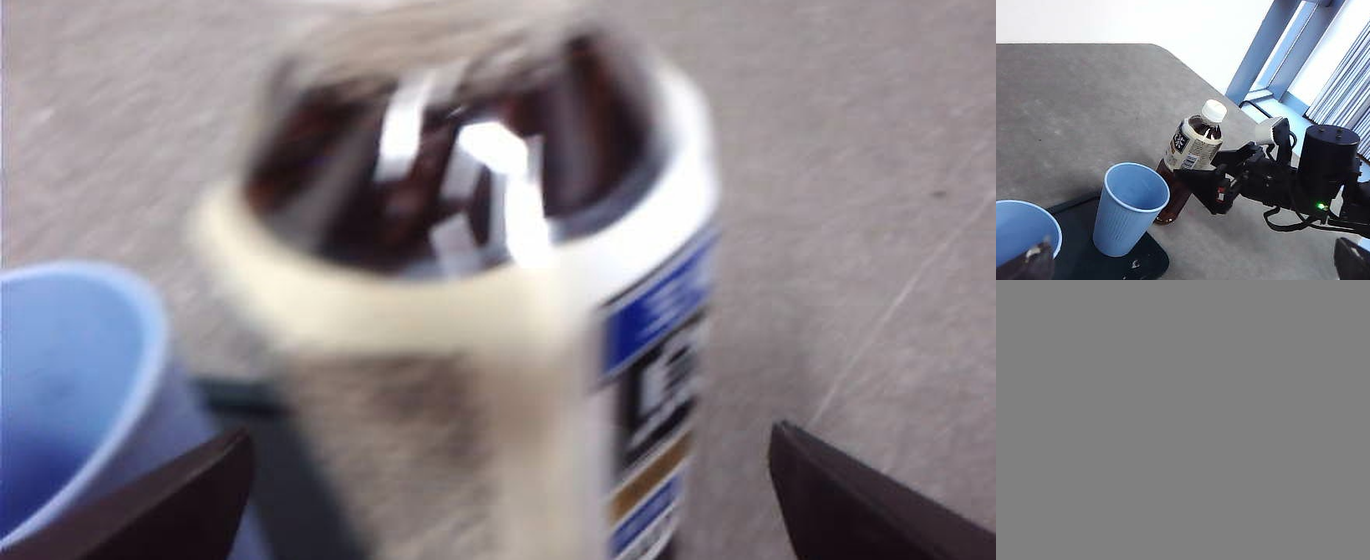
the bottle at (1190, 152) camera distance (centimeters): 51.8
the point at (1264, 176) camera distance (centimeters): 47.7
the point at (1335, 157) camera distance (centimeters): 41.7
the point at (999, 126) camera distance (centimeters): 61.9
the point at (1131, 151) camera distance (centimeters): 71.8
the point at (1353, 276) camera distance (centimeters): 10.3
